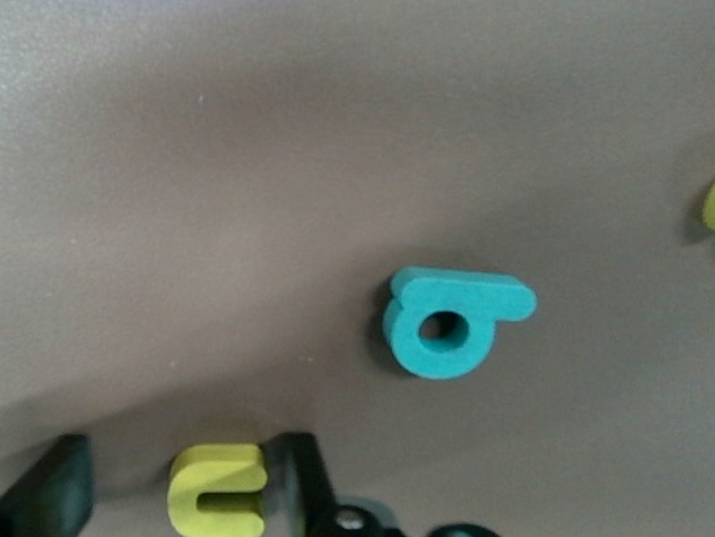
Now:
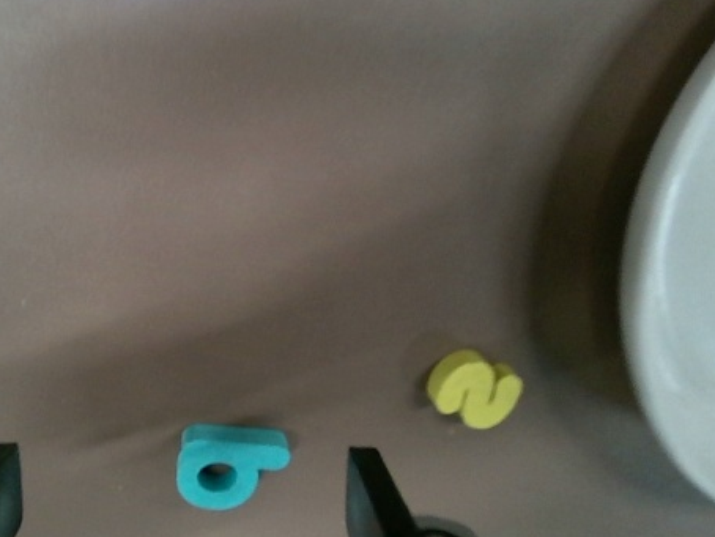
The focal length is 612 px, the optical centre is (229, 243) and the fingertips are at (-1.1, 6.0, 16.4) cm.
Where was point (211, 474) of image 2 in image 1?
[436, 328]
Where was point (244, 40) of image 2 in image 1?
out of view
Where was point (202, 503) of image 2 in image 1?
[427, 369]
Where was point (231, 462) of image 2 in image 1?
[460, 310]
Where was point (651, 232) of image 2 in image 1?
out of view
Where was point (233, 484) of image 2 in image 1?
[465, 340]
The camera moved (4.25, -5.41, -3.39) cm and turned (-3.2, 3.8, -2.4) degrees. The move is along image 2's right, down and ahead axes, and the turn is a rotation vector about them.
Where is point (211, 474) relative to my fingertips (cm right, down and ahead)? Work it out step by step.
Same point in image 1: (436, 328)
Lens distortion: small
Corrected for the turn = (436, 328) rotated by (3.2, -3.8, 2.4) degrees = (388, 300)
Parallax in x = 388 − 211 = 177 px
Pixels from centre = 388 − 229 = 159 px
Depth = (focal length × move right − pixels from centre × move ahead) / parallax = (612 × 4.25 − 159 × (-3.39)) / 177 = (2601 − (-539.01)) / 177 = 3140.01 / 177 = 17.7 cm
Right of the camera = (x − centre x) × depth / focal length = (211 − 229) × 17.7 / 612 = -0.5 cm
Down from the camera = (y − centre y) × depth / focal length = (474 − 243) × 17.7 / 612 = 6.7 cm
Offset = (right, down, depth) − fingertips = (-0.5, 6.7, 17.7) − (-1.1, 6.0, 16.4) = (0.6, 0.7, 1.3) cm
If I closed now, would that point be between the fingertips? maybe
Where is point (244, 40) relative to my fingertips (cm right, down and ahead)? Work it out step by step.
Same point in image 1: out of view, so can't triangulate
Depth by eye ≈ 14.9 cm
Right of the camera = (x − centre x) × depth / focal length = (244 − 229) × 14.9 / 612 = 0.4 cm
Down from the camera = (y − centre y) × depth / focal length = (40 − 243) × 14.9 / 612 = -4.9 cm
Offset = (right, down, depth) − fingertips = (0.4, -4.9, 14.9) − (-1.1, 6.0, 16.4) = (1.5, -10.9, -1.5) cm
If I closed now, would that point be between the fingertips? no
